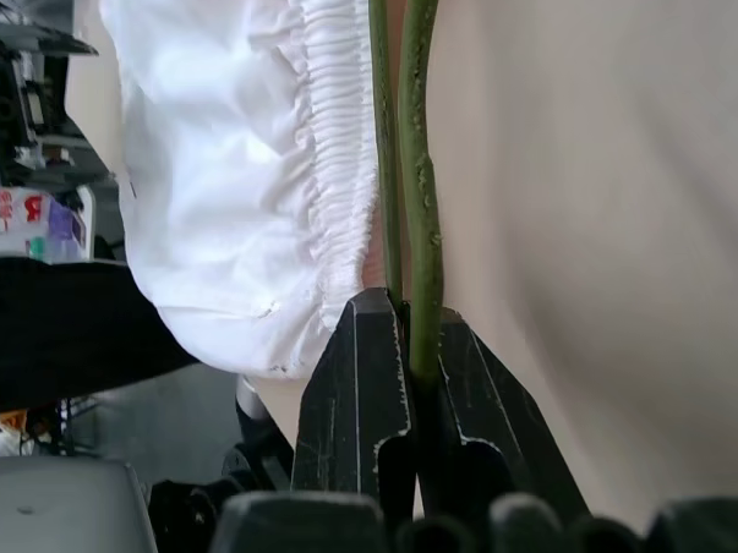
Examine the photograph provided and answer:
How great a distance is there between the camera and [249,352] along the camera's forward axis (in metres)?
0.210

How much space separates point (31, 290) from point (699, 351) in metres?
1.132

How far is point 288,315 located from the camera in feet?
0.612

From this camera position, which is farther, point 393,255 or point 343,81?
point 343,81

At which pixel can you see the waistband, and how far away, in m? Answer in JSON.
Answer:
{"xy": [338, 182], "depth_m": 0.157}

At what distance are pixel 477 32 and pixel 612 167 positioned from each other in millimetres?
53

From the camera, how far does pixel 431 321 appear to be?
2.58 inches

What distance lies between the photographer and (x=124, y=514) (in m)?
0.315

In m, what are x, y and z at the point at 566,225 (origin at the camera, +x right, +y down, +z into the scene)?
(0.046, -0.012, 0.114)

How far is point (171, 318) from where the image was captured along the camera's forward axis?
0.907ft

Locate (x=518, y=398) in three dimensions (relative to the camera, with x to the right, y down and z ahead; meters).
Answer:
(0.020, 0.016, 0.064)

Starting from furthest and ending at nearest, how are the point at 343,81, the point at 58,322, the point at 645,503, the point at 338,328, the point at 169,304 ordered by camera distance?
the point at 58,322 > the point at 169,304 > the point at 343,81 > the point at 645,503 > the point at 338,328

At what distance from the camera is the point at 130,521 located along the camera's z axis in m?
0.313

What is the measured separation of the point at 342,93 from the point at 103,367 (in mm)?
996

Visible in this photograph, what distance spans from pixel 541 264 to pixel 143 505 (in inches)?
13.13

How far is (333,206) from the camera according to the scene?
0.523 feet

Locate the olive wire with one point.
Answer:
[422,219]

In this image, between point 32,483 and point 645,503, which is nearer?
point 645,503

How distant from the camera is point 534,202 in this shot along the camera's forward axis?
0.393ft
